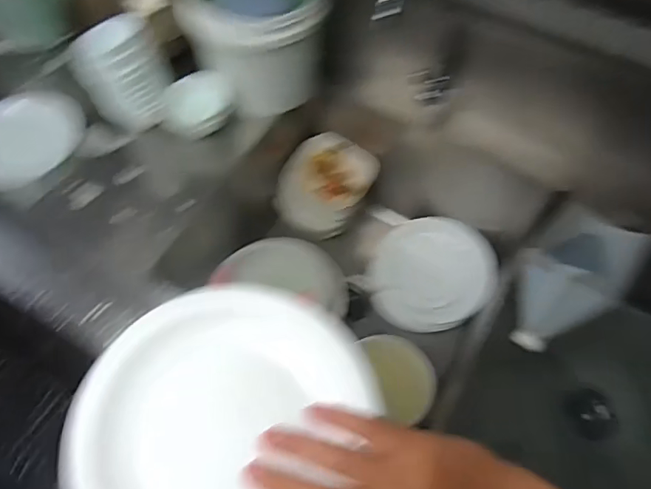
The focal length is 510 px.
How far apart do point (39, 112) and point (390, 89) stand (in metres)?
0.65

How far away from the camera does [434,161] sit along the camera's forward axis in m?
1.09

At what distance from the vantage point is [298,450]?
0.31m

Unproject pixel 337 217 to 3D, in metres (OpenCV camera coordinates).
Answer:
(0.025, -0.057, 1.073)

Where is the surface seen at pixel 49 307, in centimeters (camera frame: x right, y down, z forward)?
(-40.7, 9.3, 73.7)

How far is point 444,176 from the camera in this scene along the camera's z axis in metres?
1.09

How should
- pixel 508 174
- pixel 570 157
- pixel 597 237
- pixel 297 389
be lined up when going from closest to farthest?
pixel 297 389, pixel 597 237, pixel 570 157, pixel 508 174

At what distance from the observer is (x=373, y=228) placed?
1.23 metres

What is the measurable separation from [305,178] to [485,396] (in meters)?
0.56

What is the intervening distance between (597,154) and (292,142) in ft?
1.85

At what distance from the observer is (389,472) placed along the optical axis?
298 millimetres

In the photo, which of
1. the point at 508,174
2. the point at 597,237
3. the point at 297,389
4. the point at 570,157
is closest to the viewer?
the point at 297,389

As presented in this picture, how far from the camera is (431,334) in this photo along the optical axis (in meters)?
1.00

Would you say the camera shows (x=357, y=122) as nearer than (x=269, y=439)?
No

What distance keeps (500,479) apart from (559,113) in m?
0.75

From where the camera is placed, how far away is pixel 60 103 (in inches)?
35.83

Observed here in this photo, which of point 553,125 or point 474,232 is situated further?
point 474,232

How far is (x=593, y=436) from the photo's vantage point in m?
0.86

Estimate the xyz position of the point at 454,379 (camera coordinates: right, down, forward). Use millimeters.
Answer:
(250, 260, 975)

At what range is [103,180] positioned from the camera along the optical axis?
0.88m

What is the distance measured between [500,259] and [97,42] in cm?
85.9

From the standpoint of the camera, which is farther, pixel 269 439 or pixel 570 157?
pixel 570 157

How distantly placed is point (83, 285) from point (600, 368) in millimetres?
867
